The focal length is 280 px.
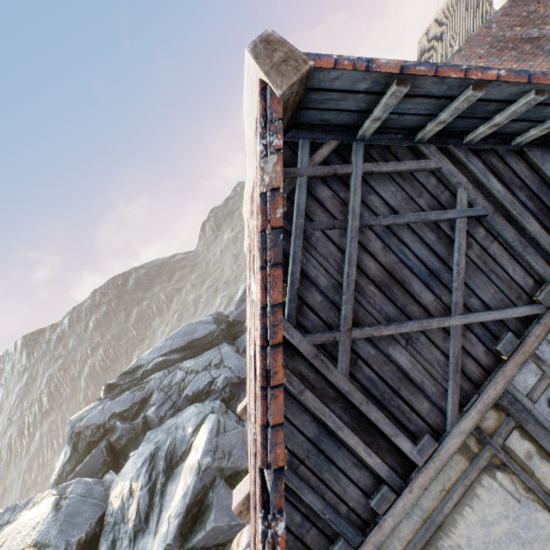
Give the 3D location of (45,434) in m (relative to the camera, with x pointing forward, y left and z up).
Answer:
(68.00, 56.84, -39.42)

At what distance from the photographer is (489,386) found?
2.28m

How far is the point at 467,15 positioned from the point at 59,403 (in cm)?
10075

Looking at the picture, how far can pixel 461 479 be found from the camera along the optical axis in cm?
251

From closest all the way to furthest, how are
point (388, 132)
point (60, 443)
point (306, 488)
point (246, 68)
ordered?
1. point (246, 68)
2. point (306, 488)
3. point (388, 132)
4. point (60, 443)

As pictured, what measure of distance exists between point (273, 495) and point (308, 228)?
1752 millimetres

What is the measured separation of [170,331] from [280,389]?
74616mm

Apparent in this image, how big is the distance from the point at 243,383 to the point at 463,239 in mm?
15992

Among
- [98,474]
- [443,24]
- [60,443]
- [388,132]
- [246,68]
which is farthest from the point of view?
[60,443]

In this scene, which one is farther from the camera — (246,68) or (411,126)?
(411,126)

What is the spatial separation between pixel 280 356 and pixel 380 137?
197 cm

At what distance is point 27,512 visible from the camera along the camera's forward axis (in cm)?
1127

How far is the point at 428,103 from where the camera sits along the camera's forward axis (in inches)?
76.1

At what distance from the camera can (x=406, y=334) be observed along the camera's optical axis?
2.28 metres

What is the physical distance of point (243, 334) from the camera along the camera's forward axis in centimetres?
2228

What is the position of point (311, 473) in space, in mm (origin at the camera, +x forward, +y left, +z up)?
(2129, -283, -1540)

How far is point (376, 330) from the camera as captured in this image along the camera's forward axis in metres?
2.22

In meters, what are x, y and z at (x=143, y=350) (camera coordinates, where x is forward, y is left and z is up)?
(75.56, 36.25, -20.66)

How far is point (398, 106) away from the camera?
1.96 m

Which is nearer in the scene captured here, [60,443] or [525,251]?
[525,251]

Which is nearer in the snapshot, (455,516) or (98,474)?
(455,516)

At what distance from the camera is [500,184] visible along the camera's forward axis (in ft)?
8.05

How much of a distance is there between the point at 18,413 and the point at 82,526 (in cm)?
9610
